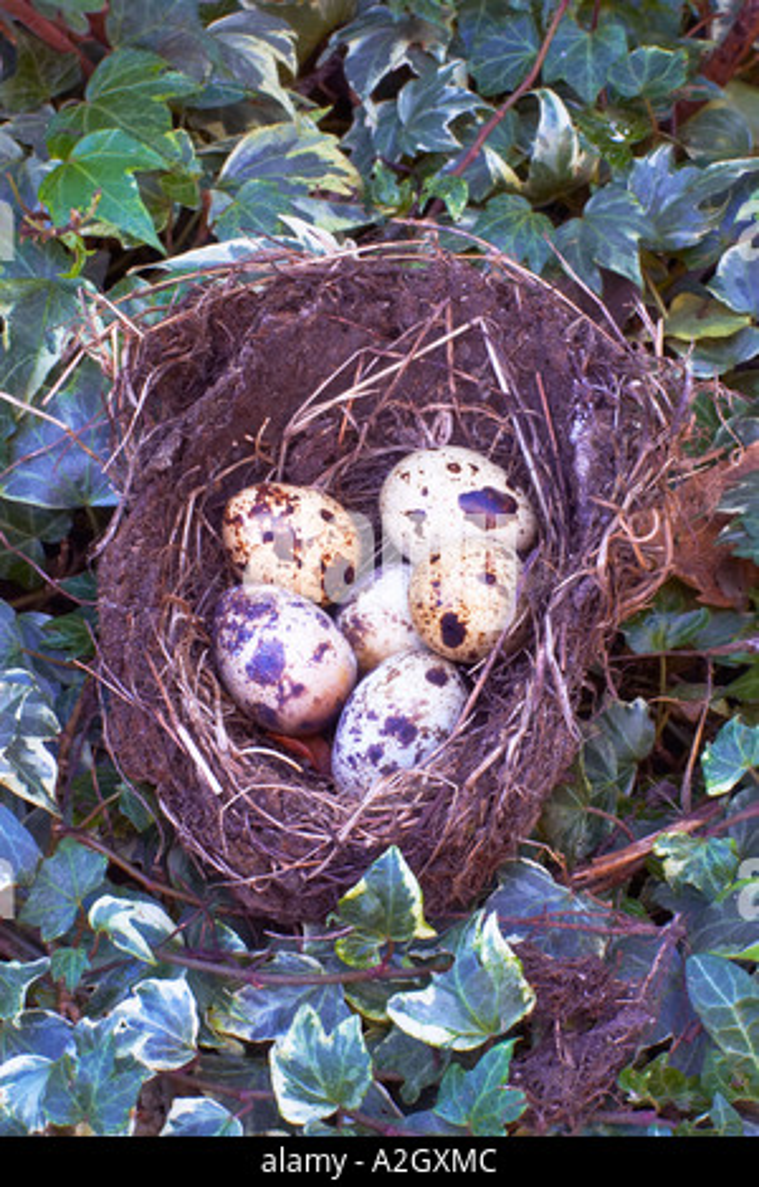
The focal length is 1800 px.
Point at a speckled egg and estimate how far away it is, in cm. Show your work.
Location: (451, 502)
Edges: (380, 497), (532, 509)
Size in the image = √((532 − 380)² + (509 − 497)²) = 152 px
Actual size ≈ 3.3 cm
Distance from the camera = focal length × actual size ÷ size in the image = 1800 × 3.3 ÷ 152 = 39.1 cm
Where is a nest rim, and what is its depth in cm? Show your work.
Location: (438, 778)
Edges: (266, 914), (514, 267)
Size in the image = √((514 − 266)² + (914 − 267)²) = 693 px
Actual size ≈ 13.2 cm
Distance from the camera = focal length × actual size ÷ size in the image = 1800 × 13.2 ÷ 693 = 34.3 cm
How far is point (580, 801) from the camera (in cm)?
34.5
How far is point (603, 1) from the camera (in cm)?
42.1
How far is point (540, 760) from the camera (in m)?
0.330
